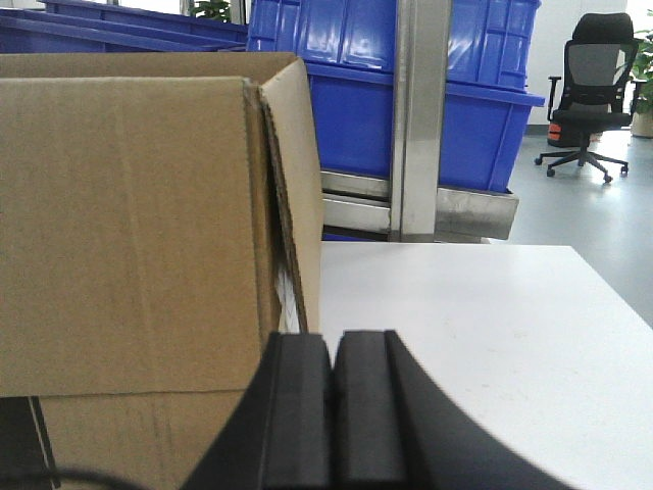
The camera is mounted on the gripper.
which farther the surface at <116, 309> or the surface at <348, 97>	surface at <348, 97>
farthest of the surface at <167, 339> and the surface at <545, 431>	surface at <545, 431>
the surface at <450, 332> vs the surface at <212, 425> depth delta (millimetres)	261
